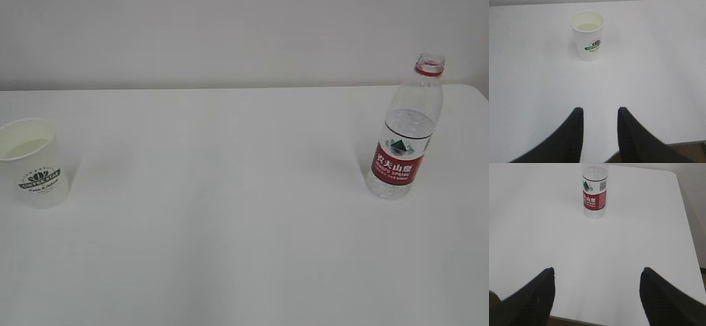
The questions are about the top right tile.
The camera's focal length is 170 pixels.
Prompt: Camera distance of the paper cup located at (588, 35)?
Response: approximately 394 millimetres

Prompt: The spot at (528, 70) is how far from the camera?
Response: approximately 457 millimetres

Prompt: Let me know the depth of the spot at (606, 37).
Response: approximately 544 millimetres

